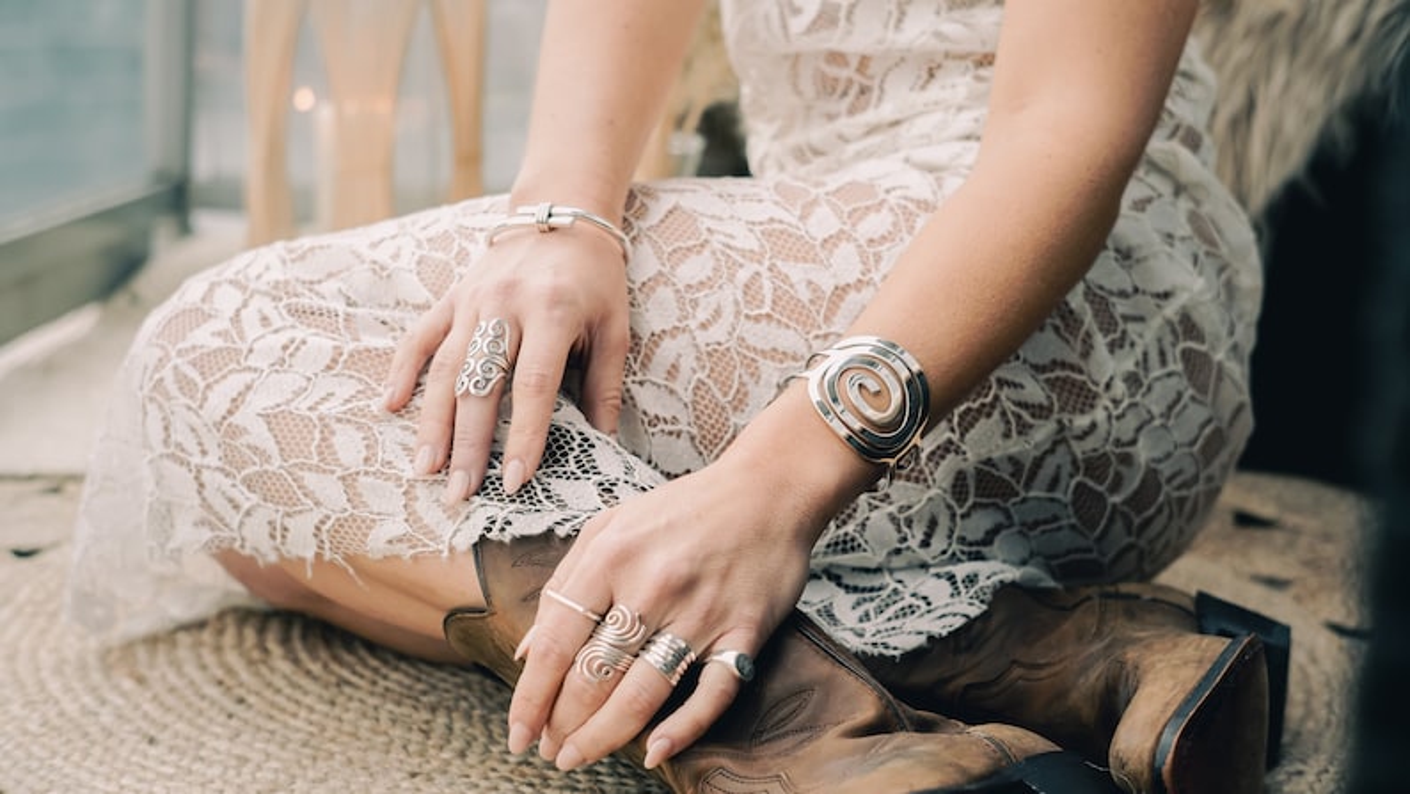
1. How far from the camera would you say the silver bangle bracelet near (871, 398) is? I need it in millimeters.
819 millimeters
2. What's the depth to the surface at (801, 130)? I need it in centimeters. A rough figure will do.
110 centimeters
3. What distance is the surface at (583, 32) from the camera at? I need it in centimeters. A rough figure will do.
102 centimeters
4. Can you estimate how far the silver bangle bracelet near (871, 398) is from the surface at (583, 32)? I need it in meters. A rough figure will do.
0.31 meters
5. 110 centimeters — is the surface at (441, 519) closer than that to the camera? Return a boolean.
true
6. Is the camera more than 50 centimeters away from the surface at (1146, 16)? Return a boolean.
true
